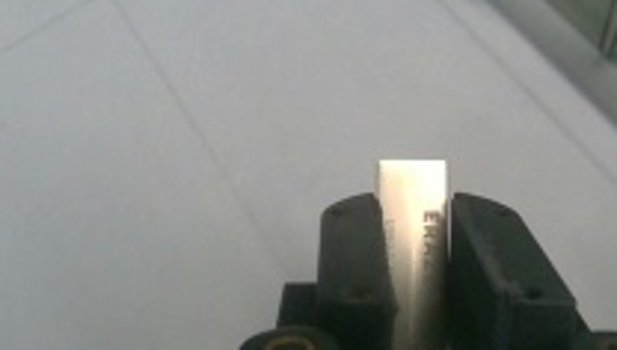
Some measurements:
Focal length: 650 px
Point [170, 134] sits 0.219m from the camera.
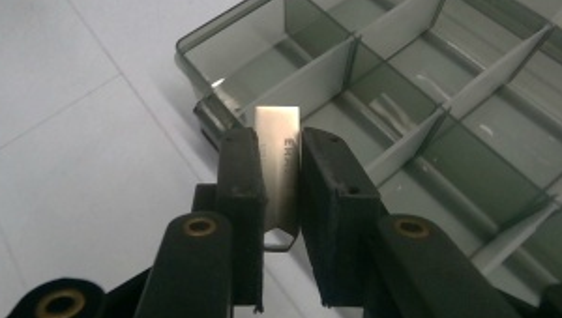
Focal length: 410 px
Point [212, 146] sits 0.203m from the camera.
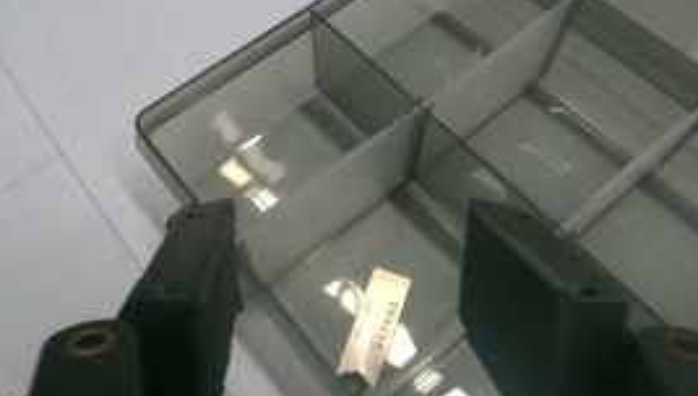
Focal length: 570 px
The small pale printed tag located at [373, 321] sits 0.168m from the camera.
